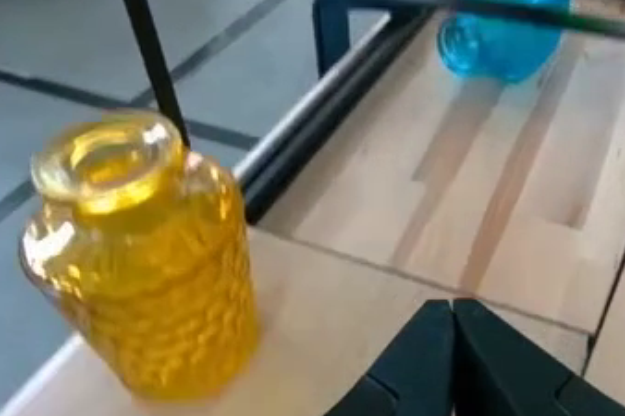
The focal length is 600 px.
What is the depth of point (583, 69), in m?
0.488
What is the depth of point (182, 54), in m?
2.295
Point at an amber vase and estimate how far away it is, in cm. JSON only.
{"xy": [143, 278], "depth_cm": 18.8}
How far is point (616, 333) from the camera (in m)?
0.306
